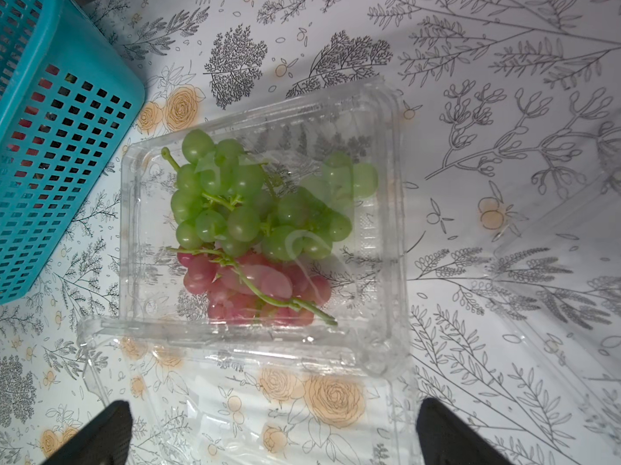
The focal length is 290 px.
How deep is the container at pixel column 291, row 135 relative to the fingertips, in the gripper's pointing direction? ~169 mm
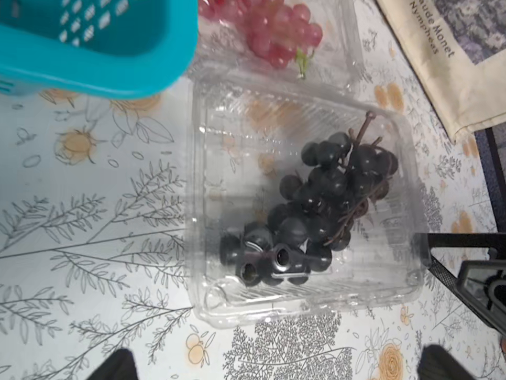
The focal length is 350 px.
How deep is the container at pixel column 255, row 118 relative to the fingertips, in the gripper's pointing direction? ~215 mm
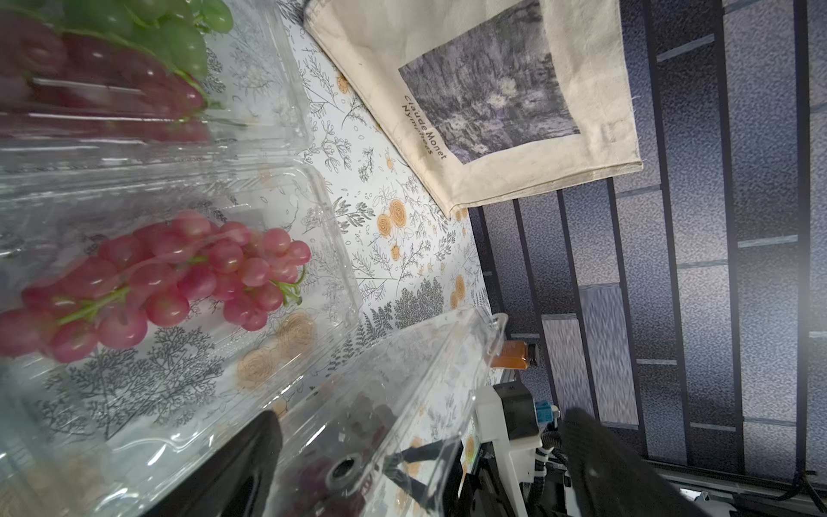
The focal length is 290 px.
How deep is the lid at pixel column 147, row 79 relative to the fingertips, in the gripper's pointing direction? ~100 mm
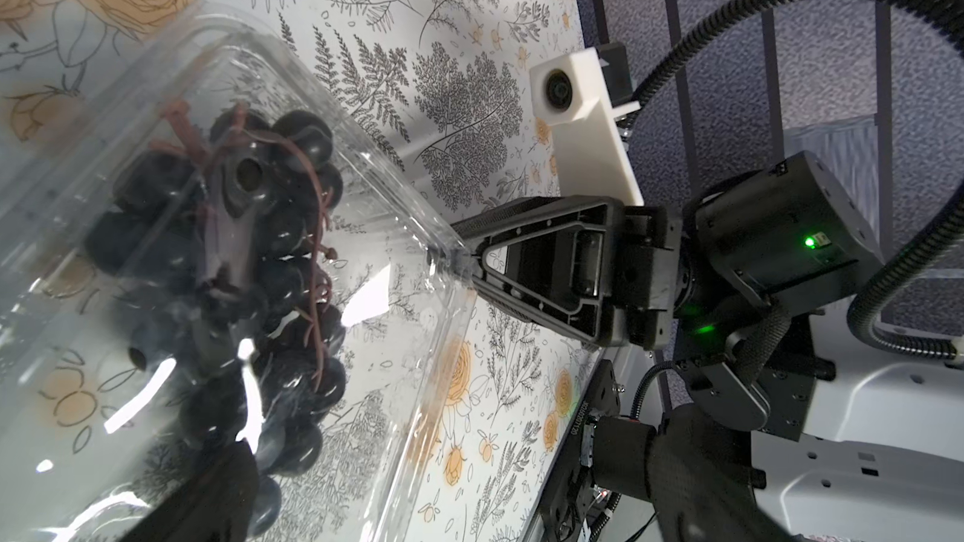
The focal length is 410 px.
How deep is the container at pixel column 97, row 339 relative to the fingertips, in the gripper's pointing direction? ~36 mm
